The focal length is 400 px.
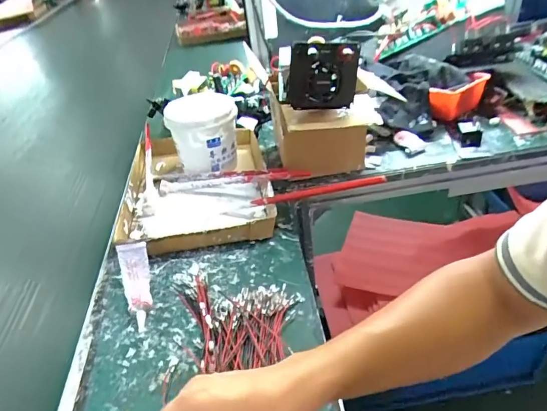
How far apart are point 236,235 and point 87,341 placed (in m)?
0.231

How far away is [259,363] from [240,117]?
0.579 meters

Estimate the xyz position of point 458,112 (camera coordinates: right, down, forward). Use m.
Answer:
(0.355, -0.179, 0.769)

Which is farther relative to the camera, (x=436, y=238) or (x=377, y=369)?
(x=436, y=238)

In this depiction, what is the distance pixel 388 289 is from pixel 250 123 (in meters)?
0.567

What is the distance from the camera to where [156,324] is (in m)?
0.488

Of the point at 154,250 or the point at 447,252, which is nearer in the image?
the point at 154,250

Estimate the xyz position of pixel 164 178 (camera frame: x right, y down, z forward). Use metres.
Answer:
(-0.205, -0.050, 0.753)

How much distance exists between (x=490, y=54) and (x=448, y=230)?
0.515 meters

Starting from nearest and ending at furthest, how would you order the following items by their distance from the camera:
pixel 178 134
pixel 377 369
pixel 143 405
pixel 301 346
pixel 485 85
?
pixel 377 369
pixel 143 405
pixel 301 346
pixel 178 134
pixel 485 85

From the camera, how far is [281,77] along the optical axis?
0.663 meters

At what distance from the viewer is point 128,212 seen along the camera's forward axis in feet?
2.145

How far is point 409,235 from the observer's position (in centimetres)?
116.5

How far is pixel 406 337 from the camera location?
13.15 inches

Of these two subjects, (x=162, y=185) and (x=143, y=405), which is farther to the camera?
(x=162, y=185)

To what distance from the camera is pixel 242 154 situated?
2.703ft

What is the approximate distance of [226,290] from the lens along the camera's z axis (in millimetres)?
522

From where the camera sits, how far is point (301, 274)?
52.6 centimetres

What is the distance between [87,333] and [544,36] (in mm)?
1019

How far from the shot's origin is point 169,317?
495 mm

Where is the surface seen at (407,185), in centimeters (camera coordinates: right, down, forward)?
(23.8, -3.6, 71.4)

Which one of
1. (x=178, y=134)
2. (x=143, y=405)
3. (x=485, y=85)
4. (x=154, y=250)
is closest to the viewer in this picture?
(x=143, y=405)

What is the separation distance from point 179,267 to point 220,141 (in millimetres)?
252
